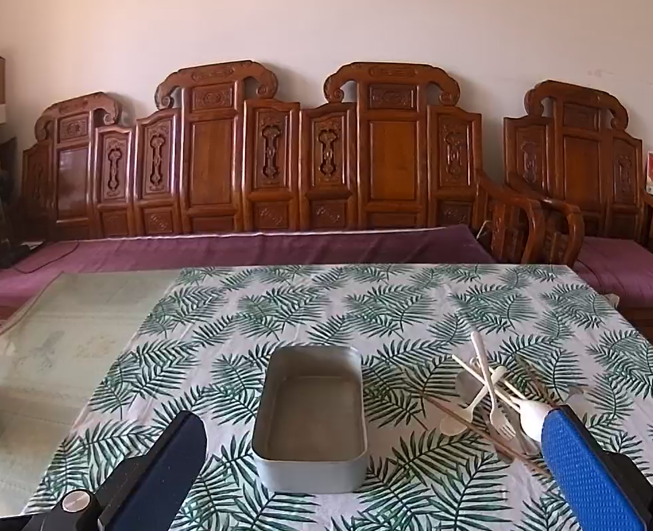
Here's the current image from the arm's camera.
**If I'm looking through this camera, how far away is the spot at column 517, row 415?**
approx. 0.48 m

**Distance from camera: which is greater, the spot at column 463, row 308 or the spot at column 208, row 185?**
the spot at column 208, row 185

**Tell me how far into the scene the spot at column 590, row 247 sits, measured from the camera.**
approx. 1.33 m

